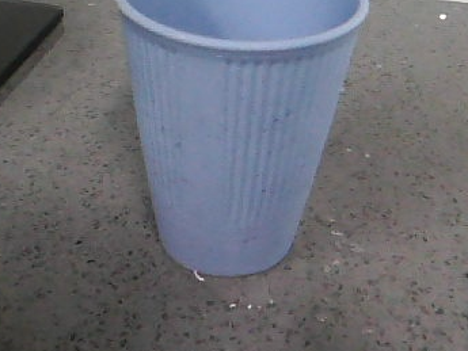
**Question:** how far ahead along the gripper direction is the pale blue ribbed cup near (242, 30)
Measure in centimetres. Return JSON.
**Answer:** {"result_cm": 14.9}

